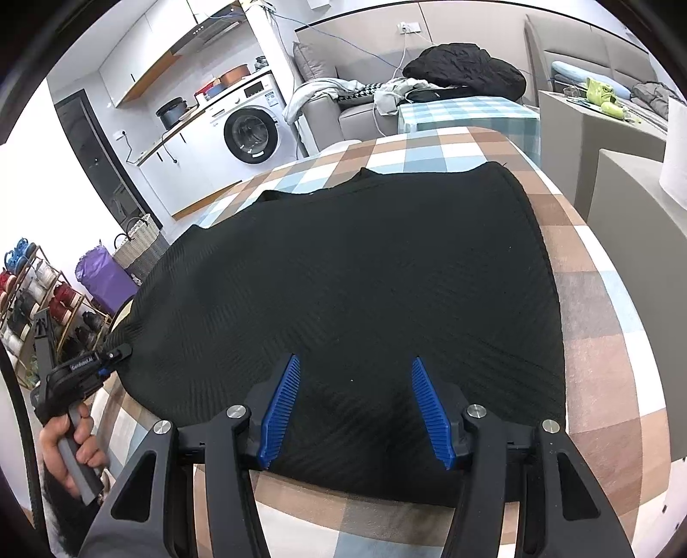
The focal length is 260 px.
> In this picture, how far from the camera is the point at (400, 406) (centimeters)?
Around 14.2 cm.
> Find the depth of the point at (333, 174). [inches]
The depth is 17.4 in.
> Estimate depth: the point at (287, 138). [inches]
Approximately 67.1 in.
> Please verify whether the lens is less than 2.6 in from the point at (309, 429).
no
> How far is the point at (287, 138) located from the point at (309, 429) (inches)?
Estimated: 81.9 in.
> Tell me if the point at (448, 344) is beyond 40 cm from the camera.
no
